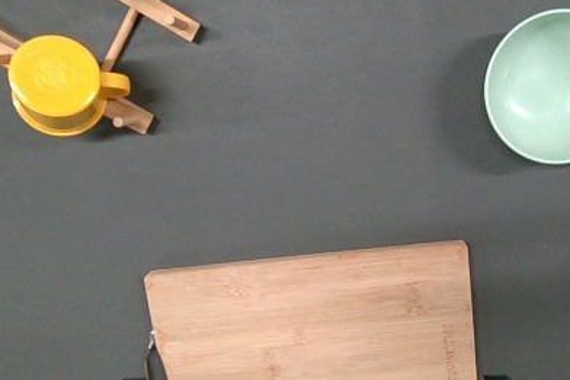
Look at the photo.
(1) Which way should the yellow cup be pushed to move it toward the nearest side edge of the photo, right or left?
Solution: left
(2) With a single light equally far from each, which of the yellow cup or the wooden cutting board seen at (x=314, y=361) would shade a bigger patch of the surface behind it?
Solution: the wooden cutting board
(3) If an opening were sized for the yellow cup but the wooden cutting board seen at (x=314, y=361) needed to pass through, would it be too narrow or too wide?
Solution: too narrow
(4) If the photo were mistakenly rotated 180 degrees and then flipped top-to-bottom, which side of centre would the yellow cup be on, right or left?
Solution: right
